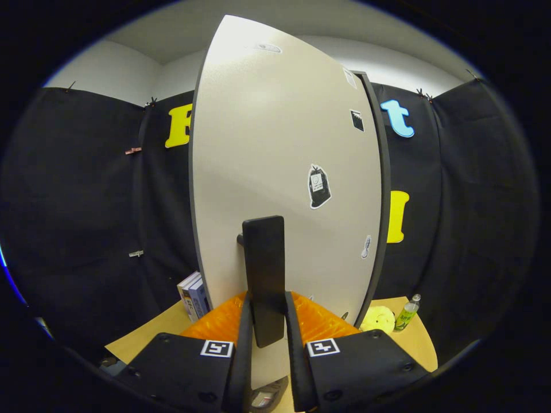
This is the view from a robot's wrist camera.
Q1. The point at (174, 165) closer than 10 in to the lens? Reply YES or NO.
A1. NO

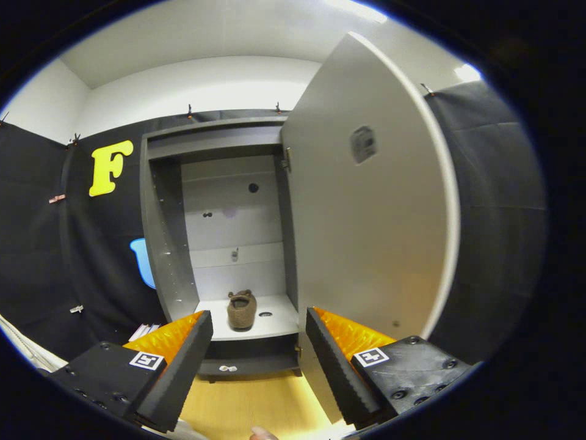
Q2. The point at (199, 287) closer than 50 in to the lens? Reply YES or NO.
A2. YES

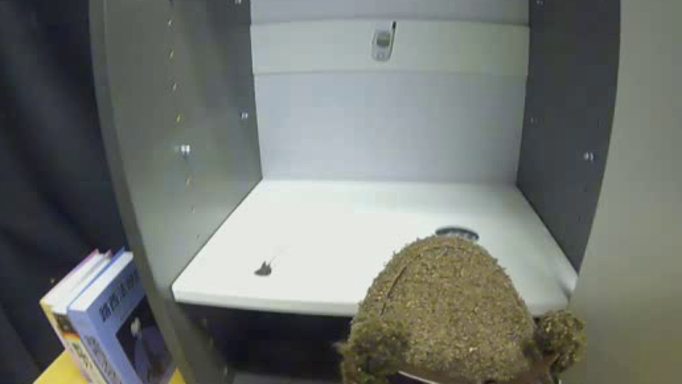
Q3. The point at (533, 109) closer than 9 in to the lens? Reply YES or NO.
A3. NO

